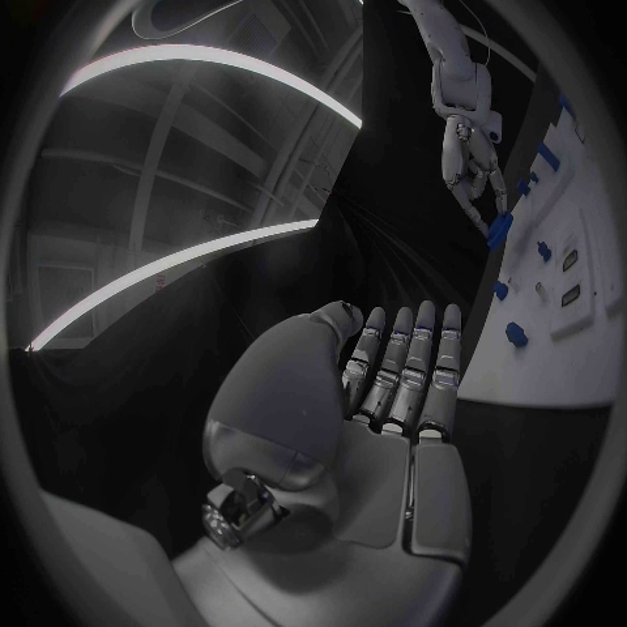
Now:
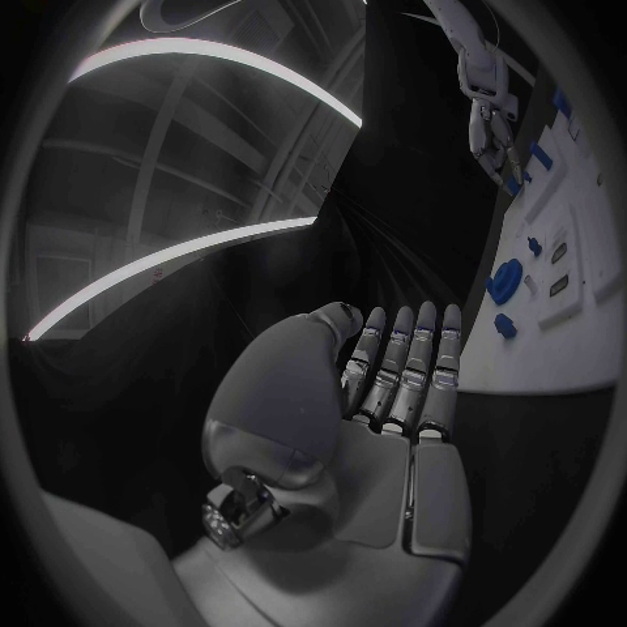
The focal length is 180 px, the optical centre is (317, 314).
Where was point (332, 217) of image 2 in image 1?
[334, 219]
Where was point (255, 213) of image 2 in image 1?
[257, 217]
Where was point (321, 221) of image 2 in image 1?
[323, 223]
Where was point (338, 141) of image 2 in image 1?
[338, 142]
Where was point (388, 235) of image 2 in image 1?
[390, 235]
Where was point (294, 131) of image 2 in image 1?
[294, 134]
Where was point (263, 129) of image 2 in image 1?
[262, 133]
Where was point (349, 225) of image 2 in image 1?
[351, 226]
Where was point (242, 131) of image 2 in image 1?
[242, 135]
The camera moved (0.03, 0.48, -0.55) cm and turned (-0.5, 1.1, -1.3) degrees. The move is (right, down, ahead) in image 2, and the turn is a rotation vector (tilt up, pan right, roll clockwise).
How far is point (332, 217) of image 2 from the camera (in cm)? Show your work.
Same point in image 1: (334, 219)
Lens distortion: too large to triangulate
Estimated depth ≈ 153.7 cm
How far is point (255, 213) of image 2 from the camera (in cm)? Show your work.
Same point in image 1: (257, 217)
Lens distortion: too large to triangulate
Estimated depth ≈ 262.4 cm
